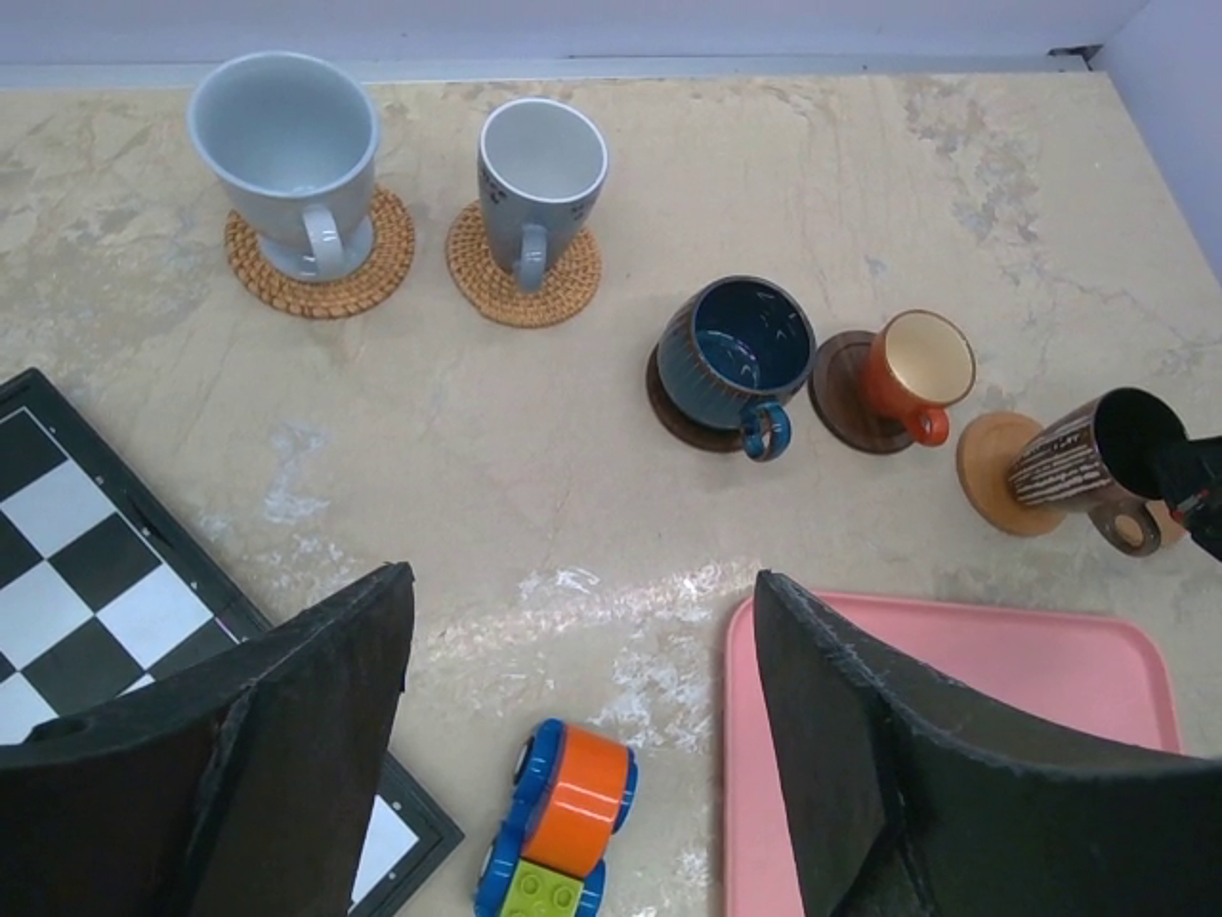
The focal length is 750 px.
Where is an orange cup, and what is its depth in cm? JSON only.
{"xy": [919, 371], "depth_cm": 45.0}
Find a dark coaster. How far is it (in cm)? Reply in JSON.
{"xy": [854, 425], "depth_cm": 49.2}
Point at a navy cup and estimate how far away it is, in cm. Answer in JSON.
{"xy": [736, 352], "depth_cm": 48.2}
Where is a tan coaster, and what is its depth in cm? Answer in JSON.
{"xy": [354, 295], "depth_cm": 44.0}
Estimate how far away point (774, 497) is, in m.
0.469
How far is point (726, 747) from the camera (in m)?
0.406
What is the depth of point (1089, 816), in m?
0.046
